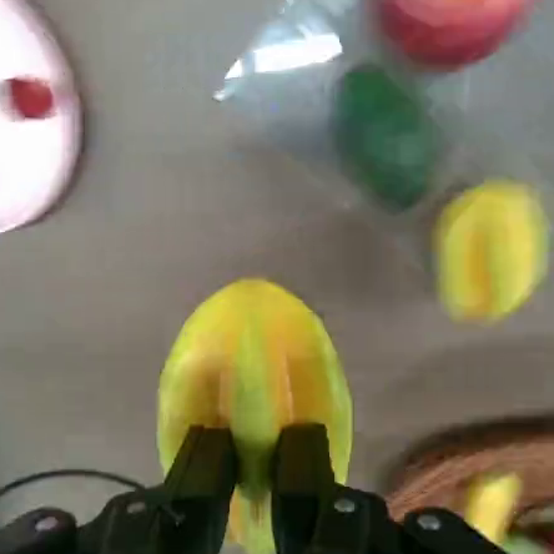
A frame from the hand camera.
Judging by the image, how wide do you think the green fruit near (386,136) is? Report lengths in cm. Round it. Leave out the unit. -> 6
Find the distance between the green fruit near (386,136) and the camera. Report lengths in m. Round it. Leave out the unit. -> 0.30
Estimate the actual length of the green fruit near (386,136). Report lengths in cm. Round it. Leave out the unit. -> 8
